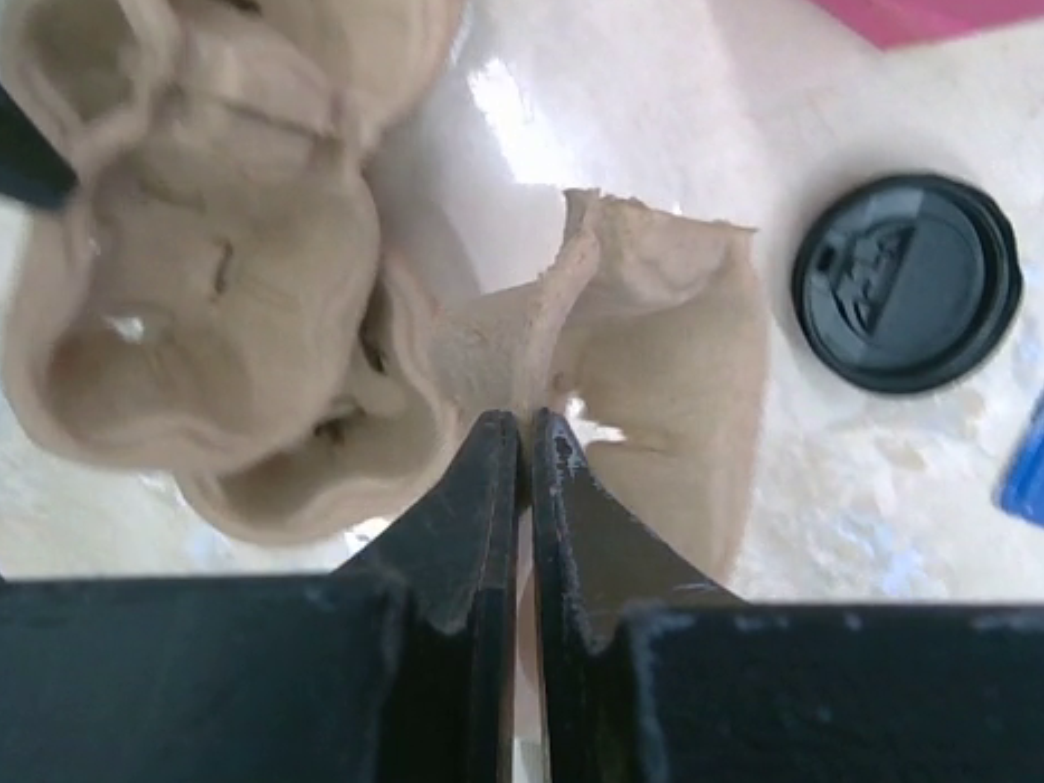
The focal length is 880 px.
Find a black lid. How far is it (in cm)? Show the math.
Position in the image: (906, 274)
Opposite edges: (797, 306), (1016, 262)
Apparent span = √((1016 − 797)² + (306 − 262)²) = 223 px
Physical span ≈ 9.0 cm
Depth = focal length × physical span / apparent span = 880 × 9.0 / 223 = 35.5 cm
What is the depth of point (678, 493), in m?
0.19
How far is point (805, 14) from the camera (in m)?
0.36
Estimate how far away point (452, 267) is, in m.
0.37
